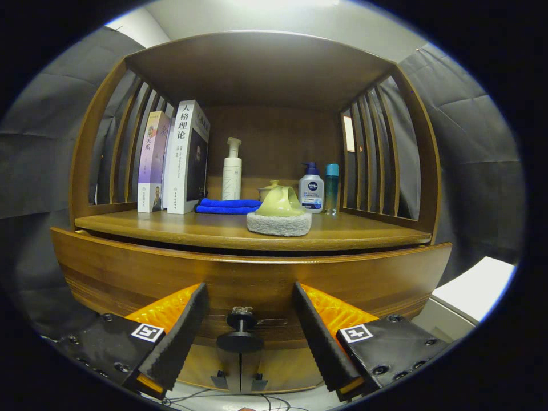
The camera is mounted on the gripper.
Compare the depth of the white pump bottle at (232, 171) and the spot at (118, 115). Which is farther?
the spot at (118, 115)
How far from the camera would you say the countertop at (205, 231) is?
approx. 19.9 cm
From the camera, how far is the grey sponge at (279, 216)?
approx. 20.3 cm
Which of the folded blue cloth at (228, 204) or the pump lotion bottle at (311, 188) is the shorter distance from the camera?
the folded blue cloth
